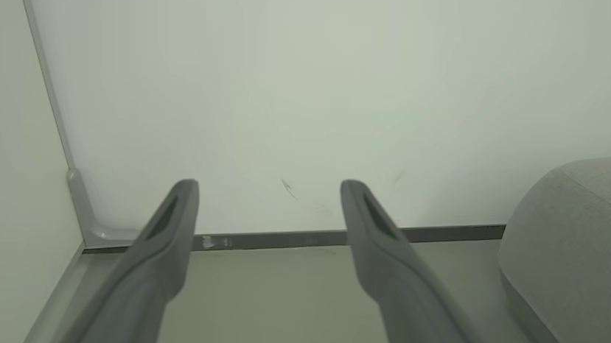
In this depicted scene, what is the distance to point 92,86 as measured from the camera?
71.9 cm

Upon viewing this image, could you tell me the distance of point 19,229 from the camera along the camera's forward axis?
23.21 inches

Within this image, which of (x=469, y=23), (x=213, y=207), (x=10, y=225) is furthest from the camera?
(x=213, y=207)

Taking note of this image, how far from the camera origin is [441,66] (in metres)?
0.778

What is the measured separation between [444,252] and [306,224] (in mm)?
367

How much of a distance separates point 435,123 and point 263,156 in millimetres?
403

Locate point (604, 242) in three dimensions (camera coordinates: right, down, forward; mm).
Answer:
(424, 101, 526)

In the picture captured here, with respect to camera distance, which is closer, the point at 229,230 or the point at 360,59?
the point at 360,59

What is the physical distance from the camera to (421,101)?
81.3cm

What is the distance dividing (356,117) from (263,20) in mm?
289

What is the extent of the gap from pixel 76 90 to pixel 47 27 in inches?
5.24

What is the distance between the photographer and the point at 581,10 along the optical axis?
0.747 m

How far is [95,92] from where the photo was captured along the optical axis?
2.379 ft

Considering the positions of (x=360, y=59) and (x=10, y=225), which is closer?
(x=10, y=225)

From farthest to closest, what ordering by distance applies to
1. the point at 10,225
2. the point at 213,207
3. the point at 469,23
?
the point at 213,207 > the point at 469,23 > the point at 10,225

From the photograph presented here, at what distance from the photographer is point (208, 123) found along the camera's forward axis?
785 millimetres

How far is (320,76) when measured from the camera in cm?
76.3

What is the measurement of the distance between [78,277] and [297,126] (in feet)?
2.037

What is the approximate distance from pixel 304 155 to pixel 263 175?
0.358ft

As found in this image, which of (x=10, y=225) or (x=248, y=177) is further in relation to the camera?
(x=248, y=177)

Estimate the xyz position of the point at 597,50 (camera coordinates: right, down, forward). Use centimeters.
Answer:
(62.9, -26.2, 79.1)

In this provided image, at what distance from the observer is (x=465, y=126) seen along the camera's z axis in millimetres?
853

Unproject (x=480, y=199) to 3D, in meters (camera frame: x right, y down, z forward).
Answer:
(0.452, 0.072, 0.960)
